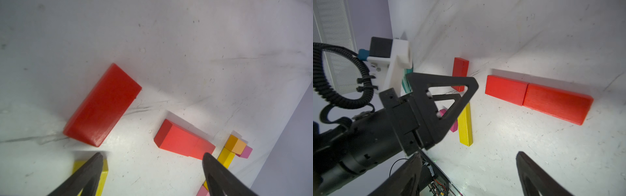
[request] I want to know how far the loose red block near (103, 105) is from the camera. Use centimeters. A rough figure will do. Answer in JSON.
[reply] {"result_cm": 8}
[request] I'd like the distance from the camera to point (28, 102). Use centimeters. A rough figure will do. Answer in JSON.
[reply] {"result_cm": 7}
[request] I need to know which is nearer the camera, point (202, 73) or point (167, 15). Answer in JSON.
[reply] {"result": "point (167, 15)"}
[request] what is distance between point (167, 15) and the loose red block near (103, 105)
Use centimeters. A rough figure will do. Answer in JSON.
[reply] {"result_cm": 9}
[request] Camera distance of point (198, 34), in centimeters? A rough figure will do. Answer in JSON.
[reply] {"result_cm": 12}
